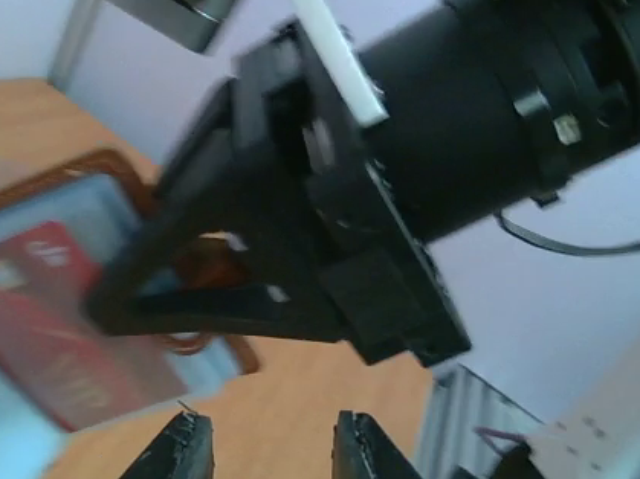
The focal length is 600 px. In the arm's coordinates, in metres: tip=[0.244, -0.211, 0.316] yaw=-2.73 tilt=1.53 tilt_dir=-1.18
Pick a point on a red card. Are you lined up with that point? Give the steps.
Red card: at (9, 295)
Where the gripper would land, going straight down: below the image
Gap right in the image ≈ -0.059 m
Gap up in the image ≈ 0.084 m
Image right, in the arm's axes = (cos(yaw), sin(yaw)) = (cos(-2.73), sin(-2.73)) = (-0.916, -0.400)
Image up, in the arm's axes = (-sin(yaw), cos(yaw)) = (0.400, -0.916)
Move = gap right · image right + gap up · image up = -0.059 · (-0.916, -0.400) + 0.084 · (0.400, -0.916) = (0.088, -0.053) m
Goal = tip + move = (0.244, -0.211) + (0.088, -0.053) = (0.332, -0.264) m
Distance to move = √(0.088² + (-0.053)²) = 0.103 m
Lined up (within 0.02 m)? 0.103 ≥ 0.02, so no
